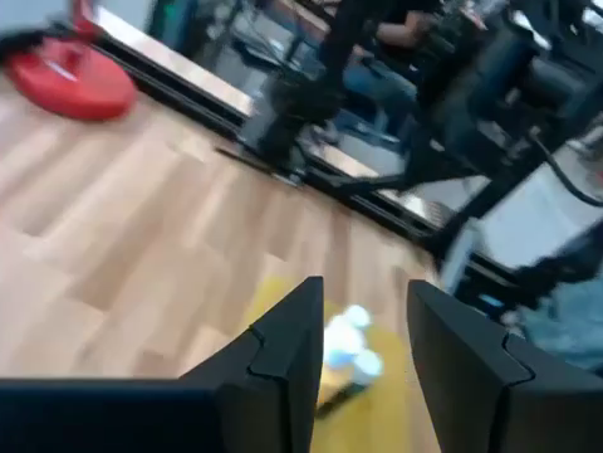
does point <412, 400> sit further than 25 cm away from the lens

yes

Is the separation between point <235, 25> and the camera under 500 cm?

yes

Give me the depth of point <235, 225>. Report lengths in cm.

56.4 cm, roughly.

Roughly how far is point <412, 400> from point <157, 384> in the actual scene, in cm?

Best guess: 53.9 cm.

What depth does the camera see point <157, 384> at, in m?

I'd say 0.037 m.

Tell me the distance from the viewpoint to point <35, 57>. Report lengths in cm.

That's 54.8 cm.

